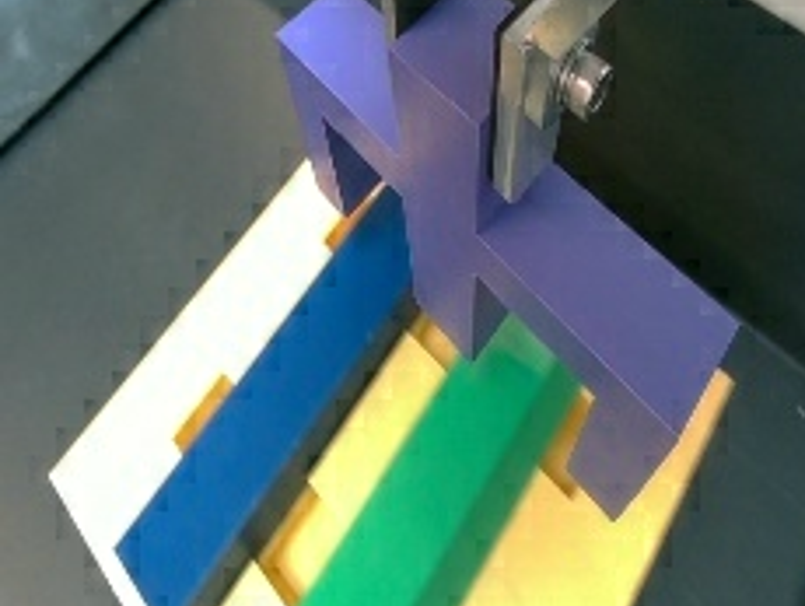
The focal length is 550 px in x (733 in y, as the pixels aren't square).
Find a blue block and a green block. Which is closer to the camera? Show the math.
Blue block: pixel (239, 478), depth ≈ 22.5 cm
Green block: pixel (383, 604), depth ≈ 20.3 cm
Depths: 20.3 < 22.5
Closer: green block
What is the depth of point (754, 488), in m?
0.282
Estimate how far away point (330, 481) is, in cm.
24.7
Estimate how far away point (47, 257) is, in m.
0.369
